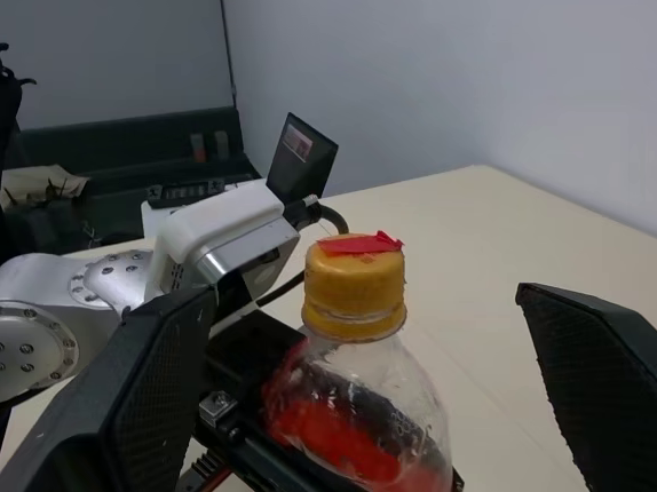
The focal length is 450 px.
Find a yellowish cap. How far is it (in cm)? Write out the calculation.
Pixel: (354, 291)
Edges: (305, 290), (403, 297)
Size in the image = √((403 − 305)² + (297 − 290)²) = 98 px
Real size ≈ 2.6 cm
Distance from the camera = focal length × real size ÷ size in the image = 450 × 2.6 ÷ 98 = 11.9 cm
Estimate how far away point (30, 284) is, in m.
0.22
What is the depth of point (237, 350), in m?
0.18
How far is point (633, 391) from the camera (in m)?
0.07
